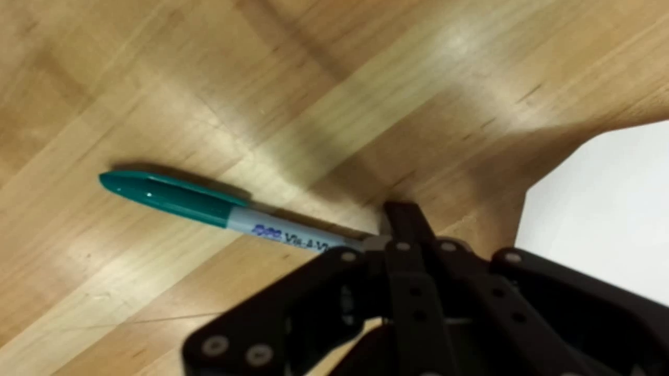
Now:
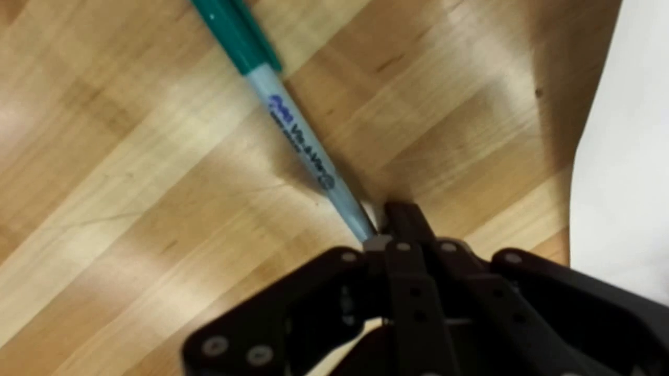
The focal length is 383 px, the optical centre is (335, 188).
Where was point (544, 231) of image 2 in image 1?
hidden
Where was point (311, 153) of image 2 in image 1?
hidden
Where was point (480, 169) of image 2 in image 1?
hidden
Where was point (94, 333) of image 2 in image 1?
out of view
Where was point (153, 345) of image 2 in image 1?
out of view
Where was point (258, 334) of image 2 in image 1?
on the gripper
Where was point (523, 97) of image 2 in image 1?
hidden
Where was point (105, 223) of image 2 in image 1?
[82, 331]
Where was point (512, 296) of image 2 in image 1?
on the gripper
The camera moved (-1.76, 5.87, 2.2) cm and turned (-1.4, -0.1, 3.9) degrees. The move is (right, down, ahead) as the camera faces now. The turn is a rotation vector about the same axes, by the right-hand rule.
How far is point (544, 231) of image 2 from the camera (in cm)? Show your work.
Match in image 1: hidden, so can't triangulate
Depth ~ 17.8 cm
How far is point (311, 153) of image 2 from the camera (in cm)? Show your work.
Match in image 1: hidden, so can't triangulate
Depth ~ 15.0 cm
